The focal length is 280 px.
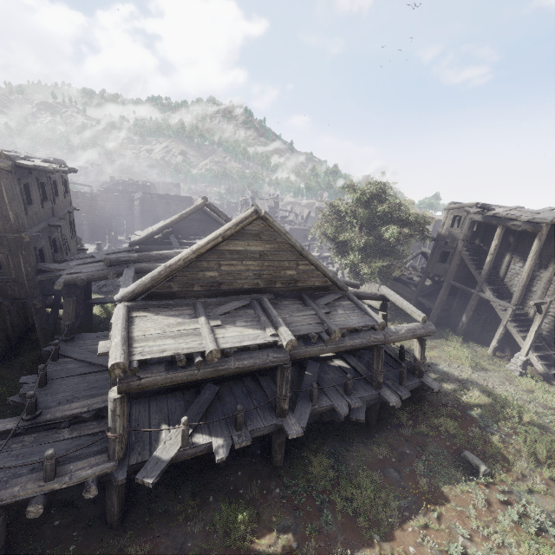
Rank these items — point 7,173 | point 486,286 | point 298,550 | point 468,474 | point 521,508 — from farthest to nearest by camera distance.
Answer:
point 486,286 > point 7,173 > point 468,474 > point 521,508 > point 298,550

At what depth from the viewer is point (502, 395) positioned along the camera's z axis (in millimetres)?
12688

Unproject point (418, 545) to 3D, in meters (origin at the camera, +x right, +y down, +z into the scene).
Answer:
(3.54, 6.71, 6.96)

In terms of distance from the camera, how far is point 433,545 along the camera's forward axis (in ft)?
22.5

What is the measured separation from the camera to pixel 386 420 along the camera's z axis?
36.9ft

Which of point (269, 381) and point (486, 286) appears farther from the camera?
point (486, 286)

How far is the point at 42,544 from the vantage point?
21.6 feet

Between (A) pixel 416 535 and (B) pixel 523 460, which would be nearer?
(A) pixel 416 535

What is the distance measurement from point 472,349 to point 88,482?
21.2 metres

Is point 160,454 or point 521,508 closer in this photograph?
point 160,454

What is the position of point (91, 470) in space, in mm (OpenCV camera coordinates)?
(-4347, 4509, 6484)

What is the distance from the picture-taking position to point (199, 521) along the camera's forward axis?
7484mm

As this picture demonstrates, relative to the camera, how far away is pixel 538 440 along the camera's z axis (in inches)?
372

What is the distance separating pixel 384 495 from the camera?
823 cm

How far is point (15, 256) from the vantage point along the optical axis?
36.6 feet

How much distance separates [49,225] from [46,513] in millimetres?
11806

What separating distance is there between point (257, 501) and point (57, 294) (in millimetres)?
14111

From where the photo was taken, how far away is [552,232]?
58.2ft

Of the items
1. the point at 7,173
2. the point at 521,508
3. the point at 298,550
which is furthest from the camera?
the point at 7,173

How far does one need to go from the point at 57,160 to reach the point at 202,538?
19361mm

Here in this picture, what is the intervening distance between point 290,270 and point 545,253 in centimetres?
1859

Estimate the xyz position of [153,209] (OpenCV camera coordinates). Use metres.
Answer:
(-19.49, -10.66, 43.47)

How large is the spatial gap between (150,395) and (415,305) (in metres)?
22.9
